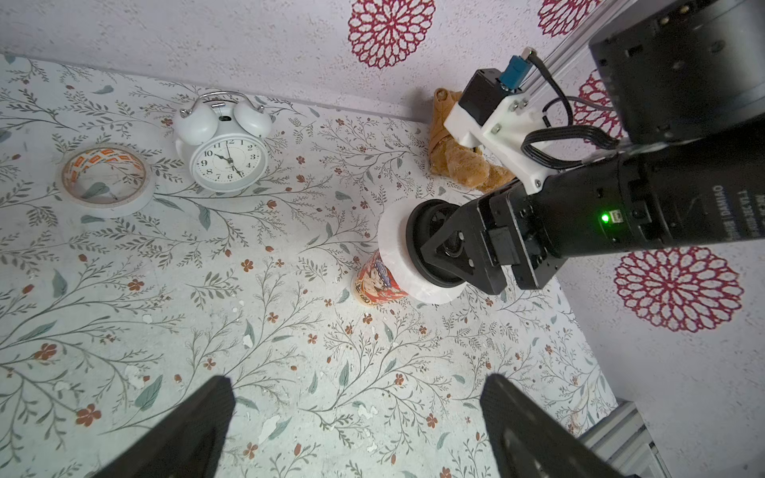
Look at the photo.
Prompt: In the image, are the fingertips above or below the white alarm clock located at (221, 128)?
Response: Below

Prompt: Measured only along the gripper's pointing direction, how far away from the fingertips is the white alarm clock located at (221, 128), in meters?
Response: Approximately 0.277 m

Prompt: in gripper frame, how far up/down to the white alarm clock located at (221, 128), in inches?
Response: 2.1 in up

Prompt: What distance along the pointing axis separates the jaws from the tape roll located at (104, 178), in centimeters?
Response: Approximately 28.5 cm

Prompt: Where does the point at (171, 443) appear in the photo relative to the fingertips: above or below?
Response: Below

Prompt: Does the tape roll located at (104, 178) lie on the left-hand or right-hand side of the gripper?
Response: Left

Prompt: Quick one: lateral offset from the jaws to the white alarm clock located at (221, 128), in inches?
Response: 6.6 in left

